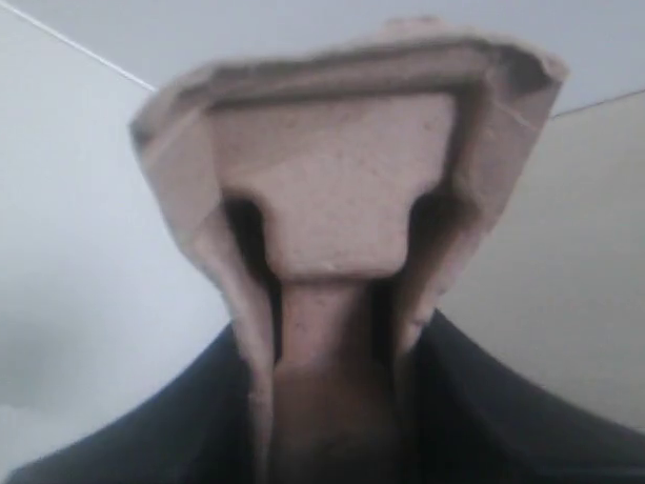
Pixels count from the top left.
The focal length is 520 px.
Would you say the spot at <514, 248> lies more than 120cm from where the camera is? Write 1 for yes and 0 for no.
0
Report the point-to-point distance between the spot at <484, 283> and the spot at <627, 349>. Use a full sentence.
The spot at <627, 349> lies at a distance from the spot at <484, 283> of about 13.1cm.
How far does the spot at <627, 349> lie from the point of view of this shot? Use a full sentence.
In camera coordinates, the spot at <627, 349> has a depth of 39.9cm.
